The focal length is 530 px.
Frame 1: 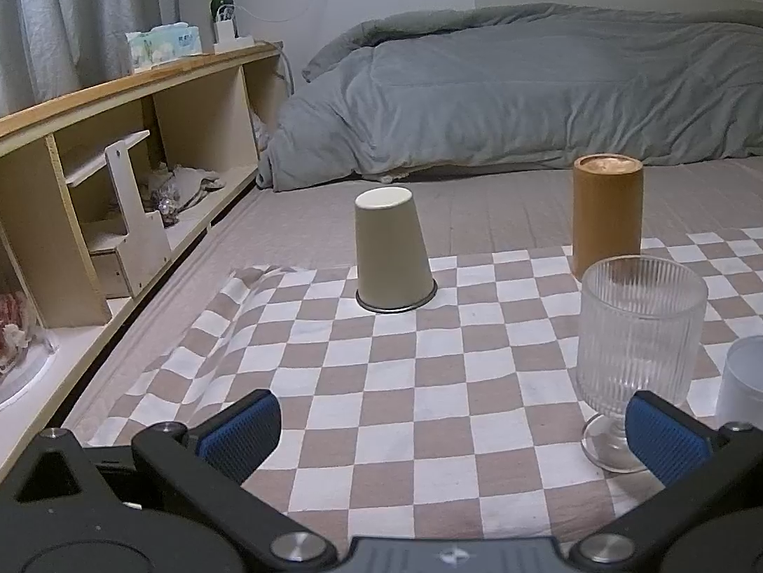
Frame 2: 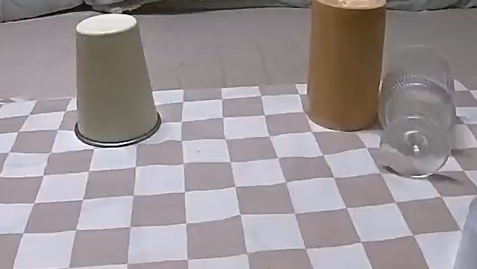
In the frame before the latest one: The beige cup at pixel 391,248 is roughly 0.069 m across.
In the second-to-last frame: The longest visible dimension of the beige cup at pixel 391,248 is 0.123 m.
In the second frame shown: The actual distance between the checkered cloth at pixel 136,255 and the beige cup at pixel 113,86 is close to 0.173 m.
